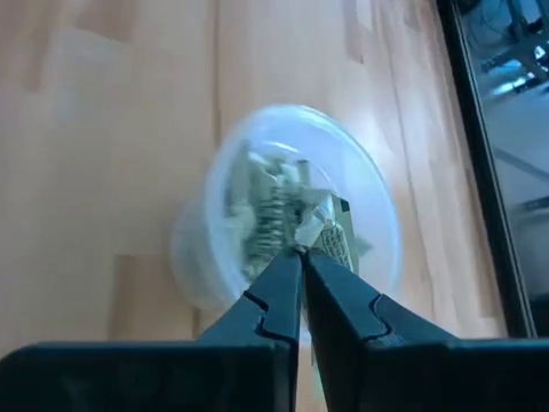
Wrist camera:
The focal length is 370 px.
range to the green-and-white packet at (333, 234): 15.7cm
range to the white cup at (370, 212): 19.4cm
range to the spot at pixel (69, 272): 17.5cm
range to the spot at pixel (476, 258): 40.0cm
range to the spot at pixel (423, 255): 34.5cm
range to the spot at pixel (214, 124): 24.7cm
